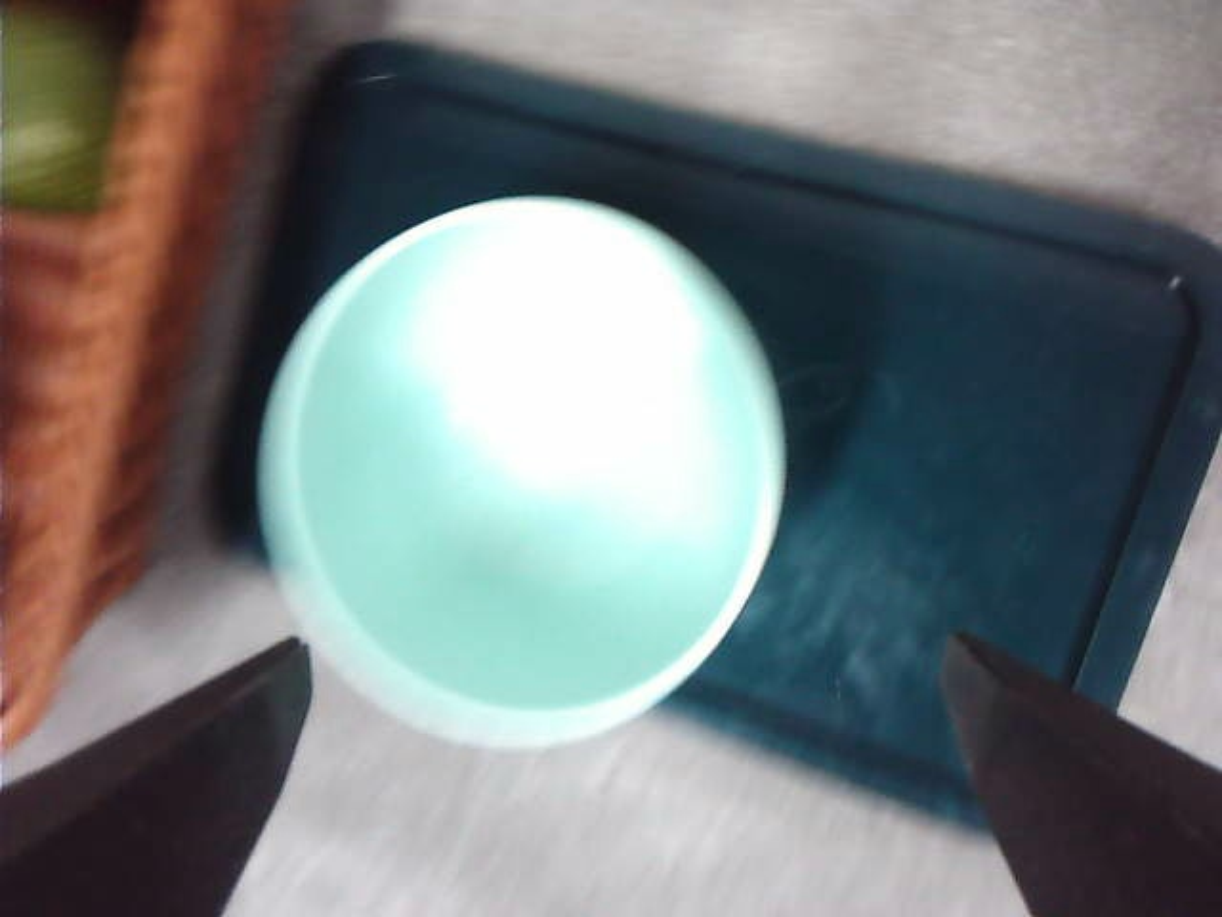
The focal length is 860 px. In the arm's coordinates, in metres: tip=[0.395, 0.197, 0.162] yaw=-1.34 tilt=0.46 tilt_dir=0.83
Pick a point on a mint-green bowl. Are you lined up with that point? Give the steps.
Mint-green bowl: at (524, 449)
Spot straight below the gripper: (718, 586)
Error right in the picture: about -0.062 m
Error up in the picture: about 0.031 m
Picture right, in the arm's axes = (cos(yaw), sin(yaw)) = (cos(-1.34), sin(-1.34)) = (0.229, -0.973)
Picture up, in the arm's axes = (-sin(yaw), cos(yaw)) = (0.973, 0.229)
Move = error right * picture right + error up * picture up = -0.062 * (0.229, -0.973) + 0.031 * (0.973, 0.229) = (0.016, 0.067) m
Target = tip + move = (0.395, 0.197) + (0.016, 0.067) = (0.411, 0.264) m
Length of the move = sqrt(0.016^2 + 0.067^2) = 0.069 m
Lined up (within 0.02 m)? 0.069 >= 0.02, so no
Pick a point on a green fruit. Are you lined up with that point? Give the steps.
Green fruit: at (62, 52)
Spot straight below the gripper: (718, 586)
Error right in the picture: about -0.168 m
Error up in the picture: about 0.132 m
Picture right, in the arm's axes = (cos(yaw), sin(yaw)) = (cos(-1.34), sin(-1.34)) = (0.229, -0.973)
Picture up, in the arm's axes = (-sin(yaw), cos(yaw)) = (0.973, 0.229)
Move = error right * picture right + error up * picture up = -0.168 * (0.229, -0.973) + 0.132 * (0.973, 0.229) = (0.090, 0.194) m
Target = tip + move = (0.395, 0.197) + (0.090, 0.194) = (0.485, 0.391) m
Length of the move = sqrt(0.090^2 + 0.194^2) = 0.214 m
Lined up (within 0.02 m)? 0.214 >= 0.02, so no
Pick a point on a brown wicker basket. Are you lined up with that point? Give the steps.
Brown wicker basket: at (96, 323)
Spot straight below the gripper: (718, 586)
Error right in the picture: about -0.152 m
Error up in the picture: about 0.060 m
Picture right, in the arm's axes = (cos(yaw), sin(yaw)) = (cos(-1.34), sin(-1.34)) = (0.229, -0.973)
Picture up, in the arm's axes = (-sin(yaw), cos(yaw)) = (0.973, 0.229)
Move = error right * picture right + error up * picture up = -0.152 * (0.229, -0.973) + 0.060 * (0.973, 0.229) = (0.024, 0.162) m
Target = tip + move = (0.395, 0.197) + (0.024, 0.162) = (0.419, 0.359) m
Length of the move = sqrt(0.024^2 + 0.162^2) = 0.164 m
Lined up (within 0.02 m)? 0.164 >= 0.02, so no
